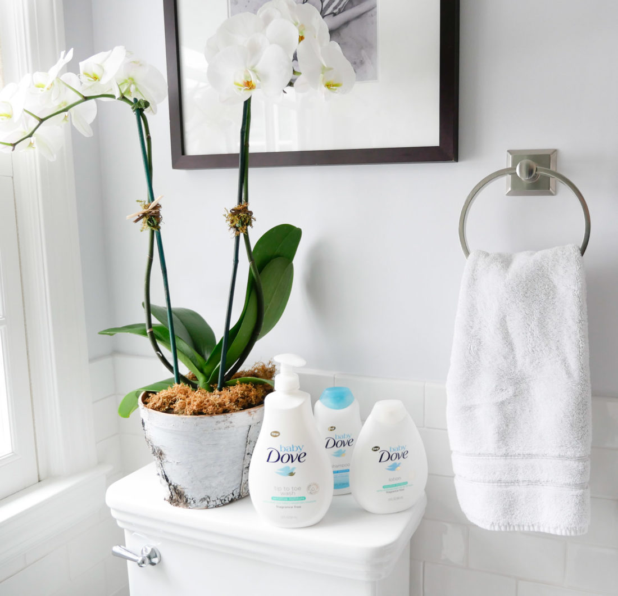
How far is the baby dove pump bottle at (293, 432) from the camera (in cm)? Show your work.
Edge pixels: (291, 354), (290, 528)
Actual size ~ 24.6 cm
Size in pixels = sqrt((291 - 290)**2 + (528 - 354)**2) = 174 px
Focal length ~ 570 px
Distance from the camera = focal length * actual size / size in pixels = 570 * 24.6 / 174 = 80.6 cm
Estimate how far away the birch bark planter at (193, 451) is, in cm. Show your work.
Edge pixels: (139, 411), (263, 411)
Actual size ~ 19.2 cm
Size in pixels = 263 - 139 = 124 px
Distance from the camera = focal length * actual size / size in pixels = 570 * 19.2 / 124 = 88.3 cm
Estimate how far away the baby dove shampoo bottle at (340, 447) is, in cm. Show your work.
Edge pixels: (324, 390), (350, 492)
Actual size ~ 16.8 cm
Size in pixels = sqrt((350 - 324)**2 + (492 - 390)**2) = 105 px
Distance from the camera = focal length * actual size / size in pixels = 570 * 16.8 / 105 = 91.2 cm
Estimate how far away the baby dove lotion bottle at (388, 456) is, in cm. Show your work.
Edge pixels: (388, 399), (388, 513)
Actual size ~ 16.9 cm
Size in pixels = 513 - 399 = 114 px
Distance from the camera = focal length * actual size / size in pixels = 570 * 16.9 / 114 = 84.5 cm
